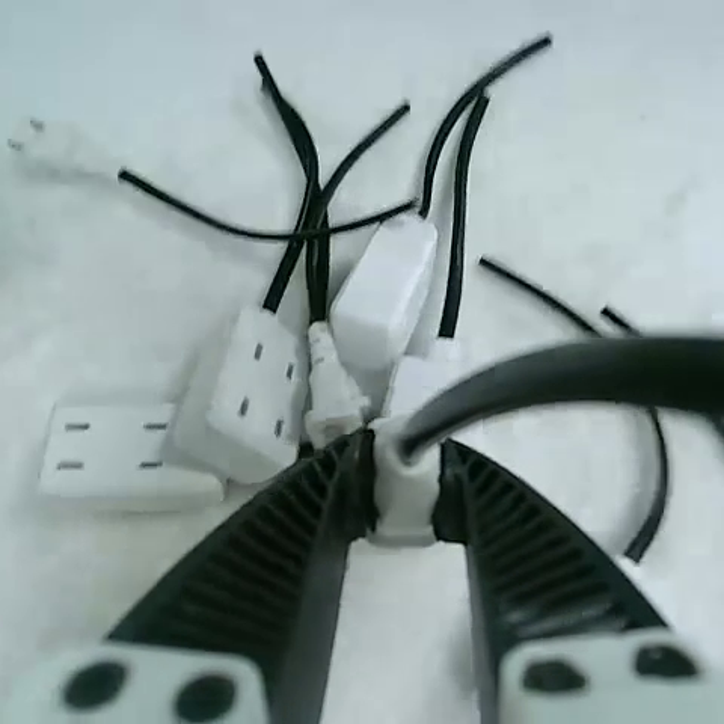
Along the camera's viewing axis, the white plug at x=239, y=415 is twenty centimetres out.
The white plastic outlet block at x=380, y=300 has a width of three centimetres.
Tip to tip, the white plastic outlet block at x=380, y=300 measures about six centimetres.
